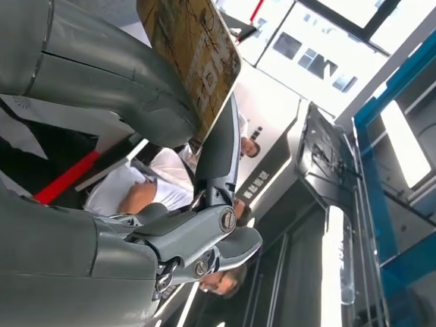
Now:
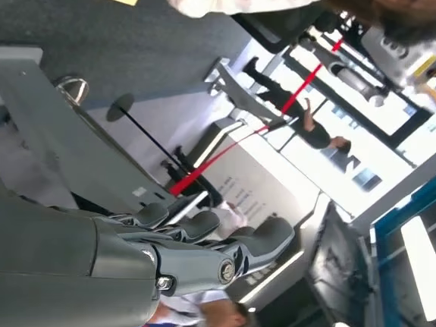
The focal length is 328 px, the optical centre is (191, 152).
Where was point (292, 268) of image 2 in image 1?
[285, 173]
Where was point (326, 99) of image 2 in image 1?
[293, 1]
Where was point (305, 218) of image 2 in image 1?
[289, 126]
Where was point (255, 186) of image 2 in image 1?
[238, 105]
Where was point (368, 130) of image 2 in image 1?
[339, 26]
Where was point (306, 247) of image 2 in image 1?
[294, 151]
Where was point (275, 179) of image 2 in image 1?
[255, 94]
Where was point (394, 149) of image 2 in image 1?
[367, 41]
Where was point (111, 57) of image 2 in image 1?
out of view
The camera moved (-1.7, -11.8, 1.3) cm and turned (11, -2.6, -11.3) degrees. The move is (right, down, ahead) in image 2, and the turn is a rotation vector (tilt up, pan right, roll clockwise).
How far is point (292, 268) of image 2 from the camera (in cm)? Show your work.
Same point in image 1: (285, 173)
Lens distortion: small
Without the rotation = (285, 173) rotated by (-11, 2.6, 11.3) degrees = (292, 259)
Disparity in y = 259 - 268 = -9 px, too small to triangulate
Estimated depth ≈ 553.5 cm
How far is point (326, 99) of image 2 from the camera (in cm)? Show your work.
Same point in image 1: (293, 1)
Lens distortion: small
Without the rotation = (293, 1) rotated by (-11, 2.6, 11.3) degrees = (323, 92)
Disparity in y = 92 - 99 = -7 px, too small to triangulate
Estimated depth ≈ 553.1 cm
